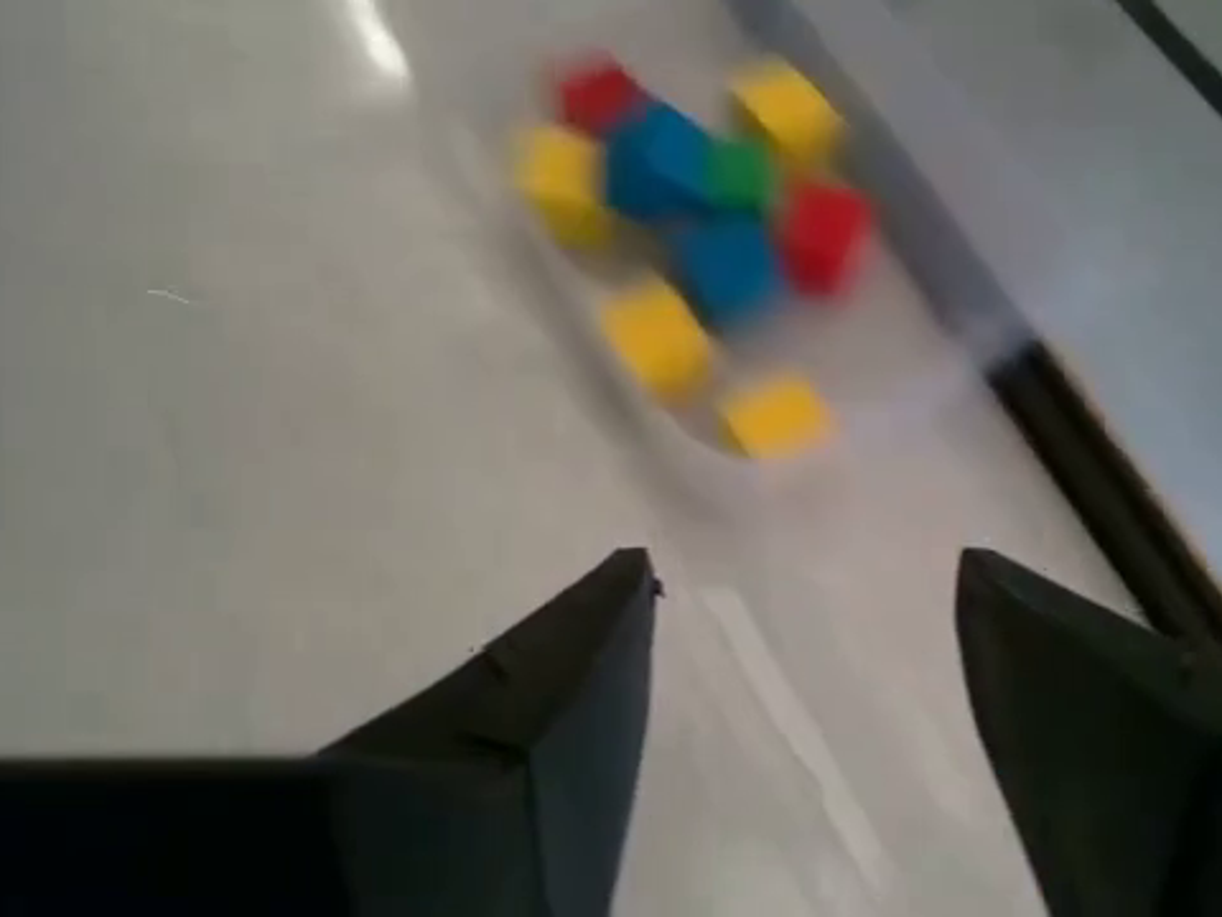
### Of the green block at [737, 166] and the blue block at [726, 263], which is smaller once you account for perspective?
Options: the blue block | the green block
the green block

### How do I get the green block at [737, 166] to the location of the blue block at [726, 263]? Answer in camera directions: left/right, up/down, forward/back.
Options: left by 0.004 metres, up by 0.038 metres, back by 0.009 metres | left by 0.004 metres, down by 0.038 metres, back by 0.009 metres
left by 0.004 metres, down by 0.038 metres, back by 0.009 metres

